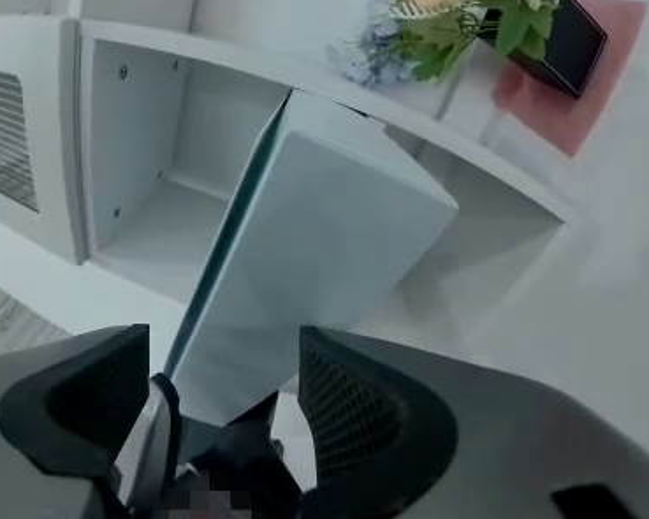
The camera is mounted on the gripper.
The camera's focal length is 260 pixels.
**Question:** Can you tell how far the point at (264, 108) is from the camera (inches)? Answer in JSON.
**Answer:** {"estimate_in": 15.1}

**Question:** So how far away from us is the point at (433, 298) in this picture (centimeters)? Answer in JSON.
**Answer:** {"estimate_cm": 43.9}

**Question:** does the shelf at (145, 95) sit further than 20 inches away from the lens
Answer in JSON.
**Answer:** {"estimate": false}

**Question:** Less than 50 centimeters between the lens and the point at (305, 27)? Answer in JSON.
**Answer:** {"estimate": true}

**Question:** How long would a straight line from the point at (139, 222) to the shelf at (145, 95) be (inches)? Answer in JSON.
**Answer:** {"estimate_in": 7.5}

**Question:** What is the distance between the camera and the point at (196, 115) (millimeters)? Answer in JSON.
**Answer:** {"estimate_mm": 376}

